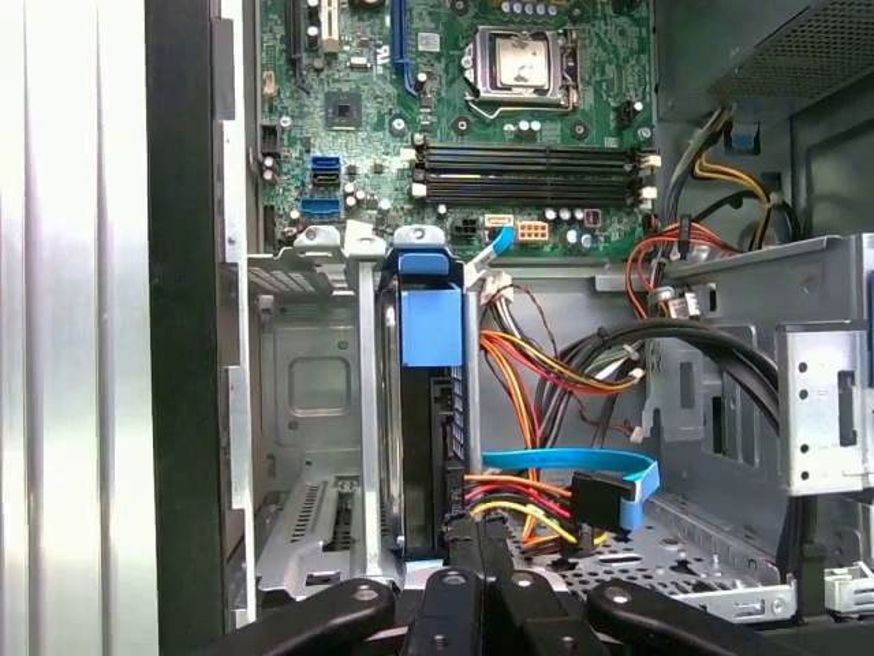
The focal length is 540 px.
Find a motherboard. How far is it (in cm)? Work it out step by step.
Pixel: (469, 116)
Edges: (261, 129), (652, 129)
Span in the image = 652 - 261 = 391 px
True span ≈ 24.6 cm
Depth = focal length * true span / span in the image = 540 * 24.6 / 391 = 34.0 cm
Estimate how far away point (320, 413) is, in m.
0.338
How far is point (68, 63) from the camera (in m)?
0.323
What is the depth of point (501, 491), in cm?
19.1
